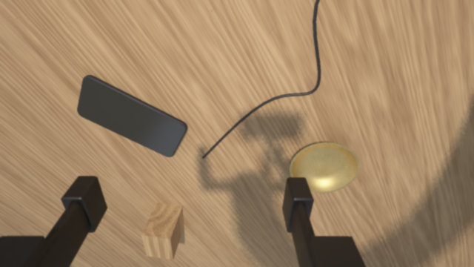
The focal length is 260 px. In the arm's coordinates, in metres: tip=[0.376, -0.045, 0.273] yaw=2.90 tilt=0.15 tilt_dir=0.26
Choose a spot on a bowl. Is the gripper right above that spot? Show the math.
Bowl: pixel (326, 166)
Going straight down, the gripper lands at: (240, 52)
Offset right in the image ~ 0.135 m
Offset up in the image ~ -0.162 m
Image right, in the arm's axes = (cos(yaw), sin(yaw)) = (cos(2.90), sin(2.90)) = (-0.971, 0.239)
Image up, in the arm's axes = (-sin(yaw), cos(yaw)) = (-0.239, -0.971)
Move = offset right * image right + offset up * image up = 0.135 * (-0.971, 0.239) + (-0.162) * (-0.239, -0.971) = (-0.092, 0.190) m
Target = tip + move = (0.376, -0.045) + (-0.092, 0.190) = (0.284, 0.145) m
Length of the move = sqrt((-0.092)**2 + 0.190**2) = 0.211 m
Lined up (within 0.02 m)? 0.211 >= 0.02, so no
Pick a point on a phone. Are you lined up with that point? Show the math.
Phone: pixel (129, 116)
Going straight down, the gripper lands at: (240, 52)
Offset right in the image ~ -0.157 m
Offset up in the image ~ -0.099 m
Image right, in the arm's axes = (cos(yaw), sin(yaw)) = (cos(2.90), sin(2.90)) = (-0.971, 0.239)
Image up, in the arm's axes = (-sin(yaw), cos(yaw)) = (-0.239, -0.971)
Move = offset right * image right + offset up * image up = -0.157 * (-0.971, 0.239) + (-0.099) * (-0.239, -0.971) = (0.176, 0.059) m
Target = tip + move = (0.376, -0.045) + (0.176, 0.059) = (0.552, 0.014) m
Length of the move = sqrt(0.176**2 + 0.059**2) = 0.186 m
Lined up (within 0.02 m)? 0.186 >= 0.02, so no
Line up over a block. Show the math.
Block: pixel (163, 231)
Going straight down, the gripper lands at: (240, 52)
Offset right in the image ~ -0.118 m
Offset up in the image ~ -0.295 m
Image right, in the arm's axes = (cos(yaw), sin(yaw)) = (cos(2.90), sin(2.90)) = (-0.971, 0.239)
Image up, in the arm's axes = (-sin(yaw), cos(yaw)) = (-0.239, -0.971)
Move = offset right * image right + offset up * image up = -0.118 * (-0.971, 0.239) + (-0.295) * (-0.239, -0.971) = (0.185, 0.258) m
Target = tip + move = (0.376, -0.045) + (0.185, 0.258) = (0.561, 0.213) m
Length of the move = sqrt(0.185**2 + 0.258**2) = 0.317 m
Lined up already (within 0.02 m)? 0.317 >= 0.02, so no
